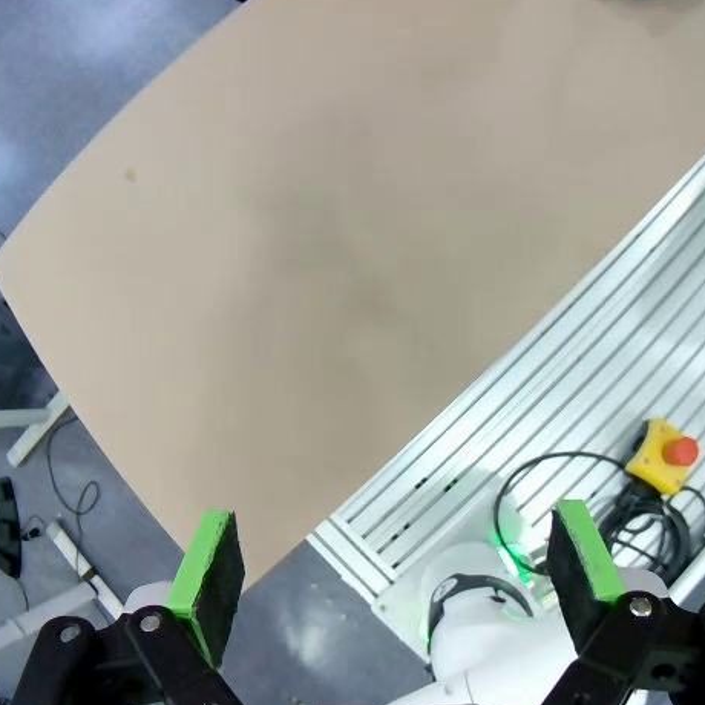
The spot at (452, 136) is 0.0 centimeters above the table.
